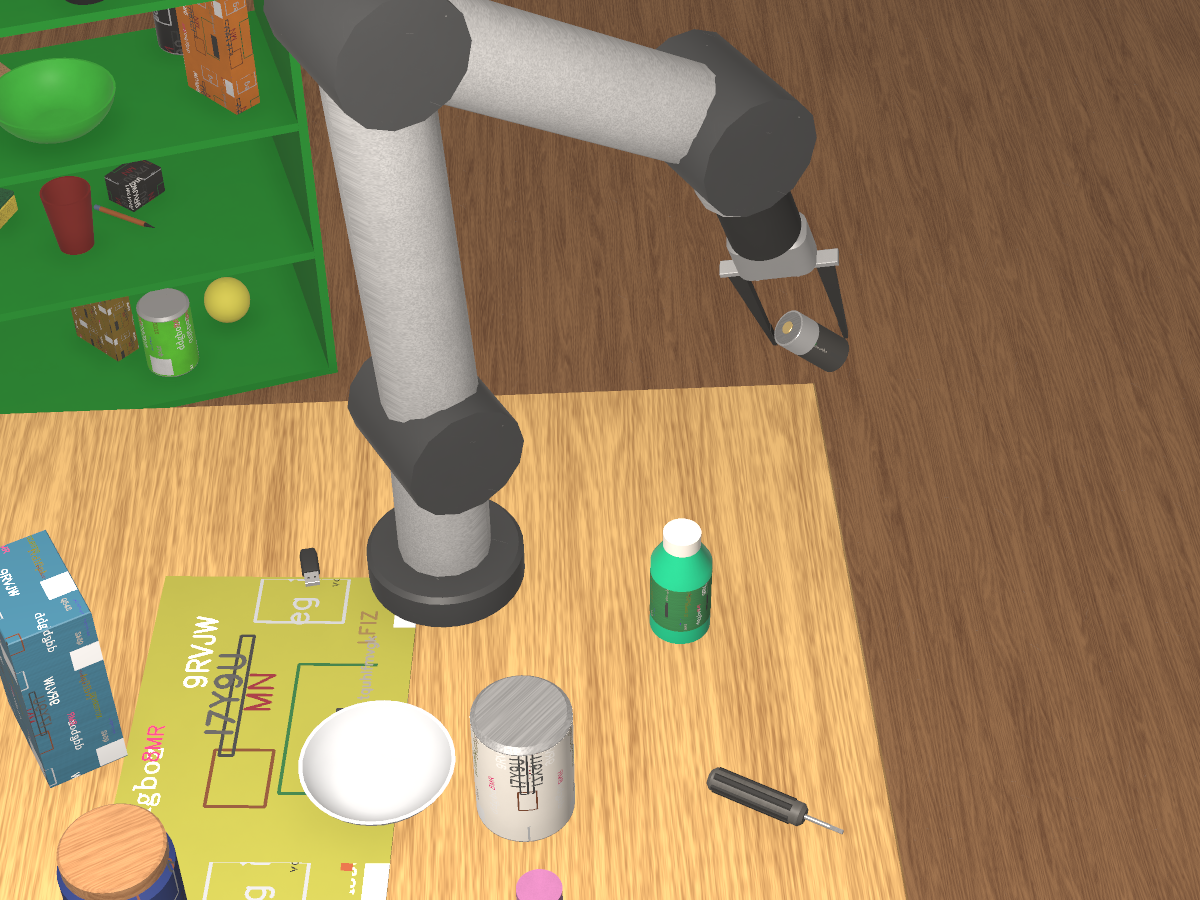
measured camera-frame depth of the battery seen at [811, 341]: 183 cm
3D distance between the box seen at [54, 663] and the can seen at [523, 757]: 35 cm
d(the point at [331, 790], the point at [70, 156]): 136 cm
